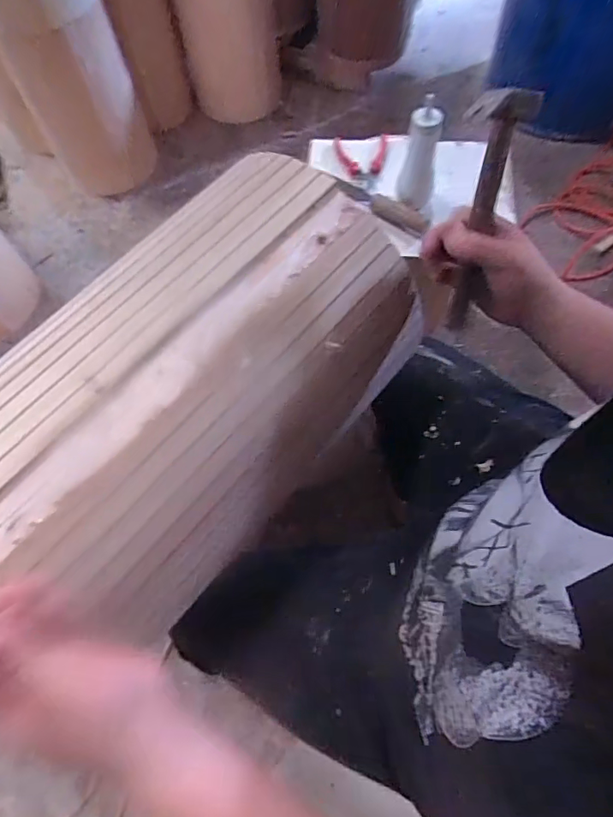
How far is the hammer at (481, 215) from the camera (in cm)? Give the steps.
Edge pixels: (529, 89), (448, 325)
Physical size parallel to the image plane ≈ 22.2 cm
Size in the image = √((529 - 448)² + (325 - 89)²) = 250 px
Focal length ≈ 490 px
Distance = focal length × physical size / size in the image = 490 × 22.2 / 250 = 43.5 cm
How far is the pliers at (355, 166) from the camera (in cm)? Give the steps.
Edge pixels: (332, 145), (388, 145)
Physical size parallel to the image plane ≈ 10.6 cm
Size in the image = 388 - 332 = 56 px
Distance = focal length × physical size / size in the image = 490 × 10.6 / 56 = 92.8 cm
